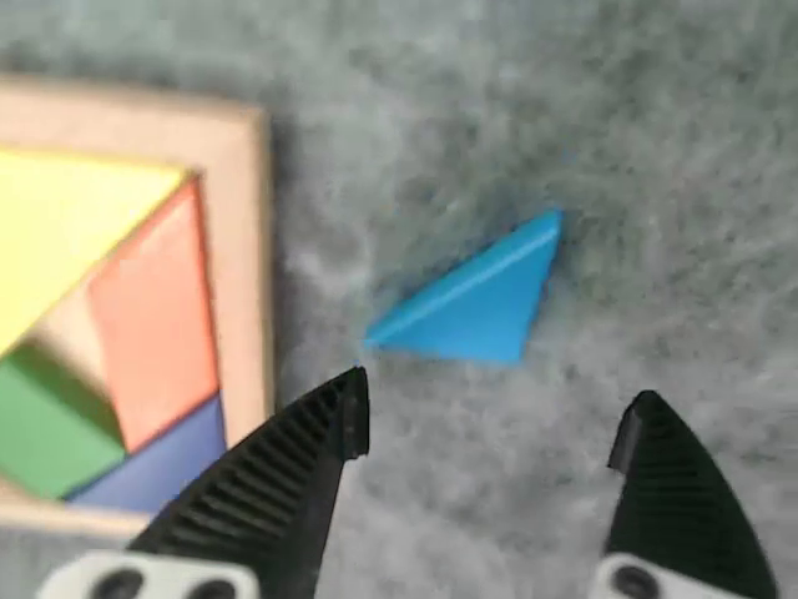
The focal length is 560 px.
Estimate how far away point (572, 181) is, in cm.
11.0
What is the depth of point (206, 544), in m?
0.079
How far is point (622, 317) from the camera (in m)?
0.126
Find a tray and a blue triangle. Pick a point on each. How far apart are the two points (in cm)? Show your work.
Tray: at (248, 226), depth ≈ 10.8 cm
Blue triangle: at (480, 307), depth ≈ 11.7 cm
Difference across the image ≈ 4.8 cm
Depth difference = 11.7 − 10.8 = 0.9 cm
Total distance = √(difference across the image² + depth difference²) = √(4.8² + 0.9²) = 4.9 cm
